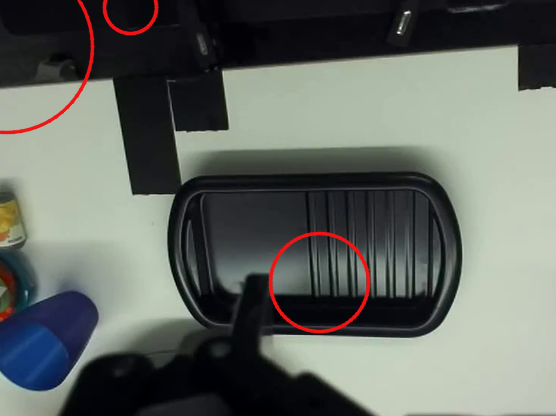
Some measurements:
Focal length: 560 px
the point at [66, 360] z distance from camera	53.3cm
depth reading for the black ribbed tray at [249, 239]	52.5cm
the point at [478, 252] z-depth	48.6cm
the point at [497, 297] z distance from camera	49.5cm
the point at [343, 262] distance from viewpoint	51.1cm
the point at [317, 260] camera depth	51.6cm
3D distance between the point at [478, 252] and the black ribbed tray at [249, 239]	20.9cm
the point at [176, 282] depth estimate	53.1cm
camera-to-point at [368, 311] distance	51.5cm
